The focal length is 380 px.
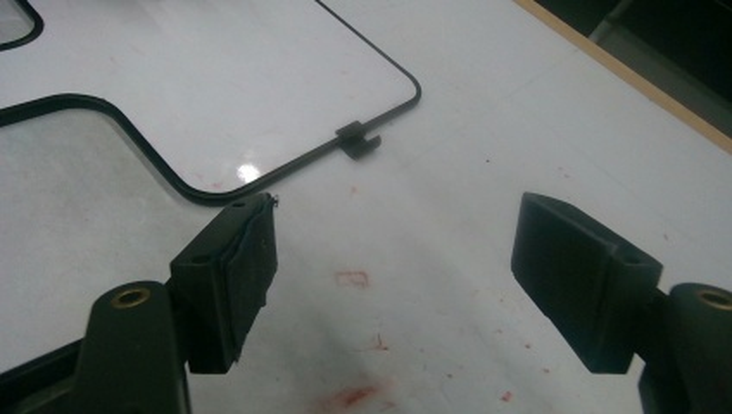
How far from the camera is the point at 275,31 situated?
230 mm

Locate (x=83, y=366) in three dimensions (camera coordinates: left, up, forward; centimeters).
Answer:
(3.9, -2.2, 5.2)

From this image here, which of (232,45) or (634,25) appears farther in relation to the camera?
(634,25)

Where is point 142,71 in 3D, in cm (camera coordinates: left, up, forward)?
(10.9, 6.6, 18.1)

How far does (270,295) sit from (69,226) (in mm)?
76

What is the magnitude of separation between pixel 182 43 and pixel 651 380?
23.2cm

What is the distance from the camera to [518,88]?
0.936ft

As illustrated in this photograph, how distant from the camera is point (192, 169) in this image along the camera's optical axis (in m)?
0.160

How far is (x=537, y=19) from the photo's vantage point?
1.227ft

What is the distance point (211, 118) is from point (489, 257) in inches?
5.88

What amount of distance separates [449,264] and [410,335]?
1.61 inches

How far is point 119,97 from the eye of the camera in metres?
0.169

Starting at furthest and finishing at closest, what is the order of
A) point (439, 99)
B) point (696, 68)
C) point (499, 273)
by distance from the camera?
point (696, 68)
point (439, 99)
point (499, 273)

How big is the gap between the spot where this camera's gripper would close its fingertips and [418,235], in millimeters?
68

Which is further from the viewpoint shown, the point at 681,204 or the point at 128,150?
the point at 681,204

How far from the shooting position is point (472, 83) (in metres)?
0.269

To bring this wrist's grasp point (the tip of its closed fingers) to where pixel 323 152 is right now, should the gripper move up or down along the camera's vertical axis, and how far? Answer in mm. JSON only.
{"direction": "up", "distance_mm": 34}

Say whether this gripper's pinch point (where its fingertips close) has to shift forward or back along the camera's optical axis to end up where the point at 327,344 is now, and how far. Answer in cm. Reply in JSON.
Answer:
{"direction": "forward", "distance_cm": 2.5}

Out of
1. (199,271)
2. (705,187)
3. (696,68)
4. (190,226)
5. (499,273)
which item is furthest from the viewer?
(696,68)

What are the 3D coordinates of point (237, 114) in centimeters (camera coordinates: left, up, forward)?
(6.3, 4.5, 18.4)

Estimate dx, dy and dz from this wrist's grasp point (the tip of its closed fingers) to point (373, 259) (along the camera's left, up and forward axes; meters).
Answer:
(0.005, -0.016, 0.051)

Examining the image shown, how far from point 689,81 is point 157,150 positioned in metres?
1.732

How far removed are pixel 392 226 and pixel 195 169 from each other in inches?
3.56

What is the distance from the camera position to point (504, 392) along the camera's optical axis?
0.146m

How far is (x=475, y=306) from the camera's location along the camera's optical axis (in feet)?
0.542

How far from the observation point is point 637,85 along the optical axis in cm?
39.3

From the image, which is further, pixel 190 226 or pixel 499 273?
pixel 499 273
